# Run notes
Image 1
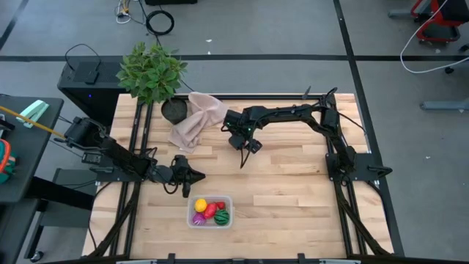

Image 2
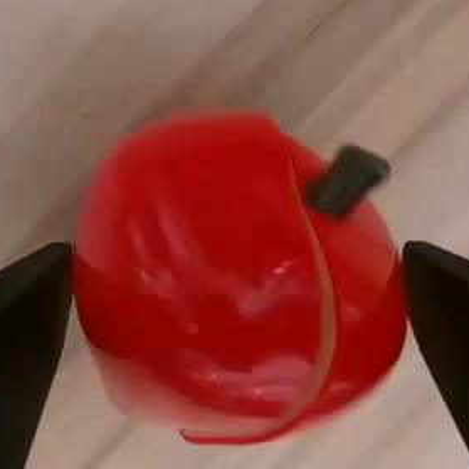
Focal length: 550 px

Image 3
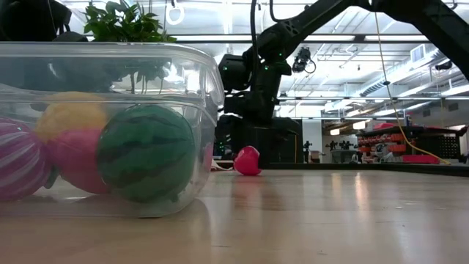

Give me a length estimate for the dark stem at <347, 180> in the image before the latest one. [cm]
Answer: 1.3
